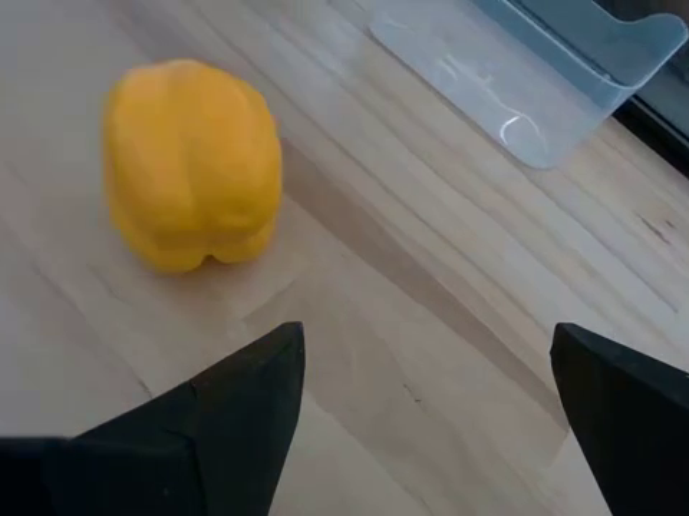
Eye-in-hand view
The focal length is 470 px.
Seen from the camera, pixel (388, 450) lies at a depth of 8.0 inches.
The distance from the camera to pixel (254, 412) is 3.0 inches.
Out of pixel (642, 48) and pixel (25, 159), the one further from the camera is pixel (642, 48).
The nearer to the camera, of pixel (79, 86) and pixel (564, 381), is pixel (564, 381).
